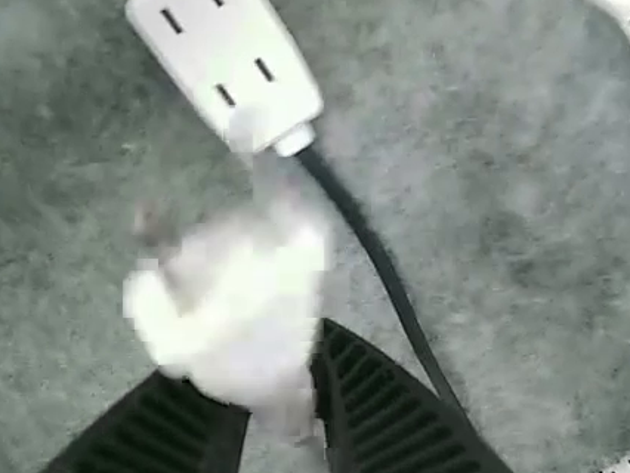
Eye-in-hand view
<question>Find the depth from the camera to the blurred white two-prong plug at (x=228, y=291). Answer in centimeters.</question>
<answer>10.6</answer>
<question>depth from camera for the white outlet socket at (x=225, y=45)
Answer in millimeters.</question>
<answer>160</answer>
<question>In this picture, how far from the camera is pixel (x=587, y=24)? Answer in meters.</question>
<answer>0.179</answer>
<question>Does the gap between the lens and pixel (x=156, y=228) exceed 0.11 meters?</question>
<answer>Yep</answer>
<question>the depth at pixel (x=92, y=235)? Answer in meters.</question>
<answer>0.201</answer>
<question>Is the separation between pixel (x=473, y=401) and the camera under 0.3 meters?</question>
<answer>Yep</answer>
